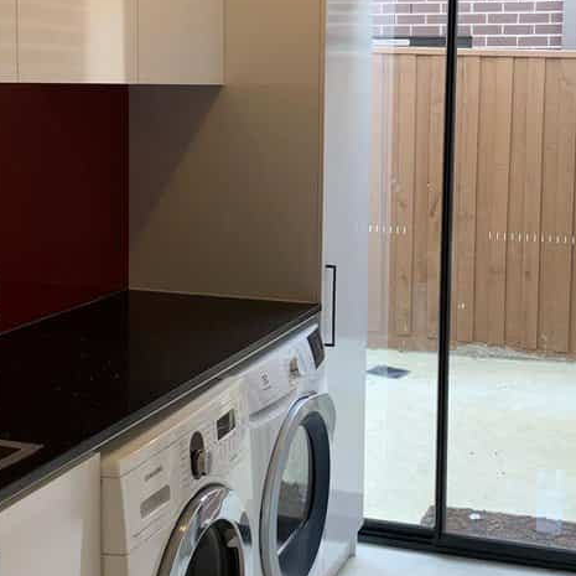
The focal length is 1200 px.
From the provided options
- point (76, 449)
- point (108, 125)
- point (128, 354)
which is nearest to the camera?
point (76, 449)

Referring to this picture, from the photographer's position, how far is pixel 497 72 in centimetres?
378

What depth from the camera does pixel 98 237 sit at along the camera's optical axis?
3437mm

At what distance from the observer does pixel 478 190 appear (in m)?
3.86

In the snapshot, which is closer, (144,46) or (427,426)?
(144,46)

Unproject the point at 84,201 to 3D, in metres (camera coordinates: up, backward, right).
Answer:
(0.24, -3.35, -0.56)

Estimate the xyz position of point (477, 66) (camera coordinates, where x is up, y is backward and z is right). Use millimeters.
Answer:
(709, -3796, 606)

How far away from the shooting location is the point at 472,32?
12.4 ft

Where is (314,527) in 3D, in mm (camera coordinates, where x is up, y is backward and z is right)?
(-651, -3287, 72)

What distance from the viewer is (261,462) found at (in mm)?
2874

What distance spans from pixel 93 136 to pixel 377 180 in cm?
101

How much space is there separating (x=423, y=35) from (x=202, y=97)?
0.83 meters

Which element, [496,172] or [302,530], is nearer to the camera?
[302,530]

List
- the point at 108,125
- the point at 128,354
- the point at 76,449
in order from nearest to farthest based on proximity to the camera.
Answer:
1. the point at 76,449
2. the point at 128,354
3. the point at 108,125

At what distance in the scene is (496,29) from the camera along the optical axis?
376cm

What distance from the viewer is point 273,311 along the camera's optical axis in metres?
3.30

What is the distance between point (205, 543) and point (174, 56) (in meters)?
1.23

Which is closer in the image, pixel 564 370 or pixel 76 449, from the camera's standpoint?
pixel 76 449

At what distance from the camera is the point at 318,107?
330 centimetres

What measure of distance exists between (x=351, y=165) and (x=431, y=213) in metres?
0.42

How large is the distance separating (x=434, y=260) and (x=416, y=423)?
560 mm

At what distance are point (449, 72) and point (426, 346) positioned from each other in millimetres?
906

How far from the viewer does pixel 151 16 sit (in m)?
2.89
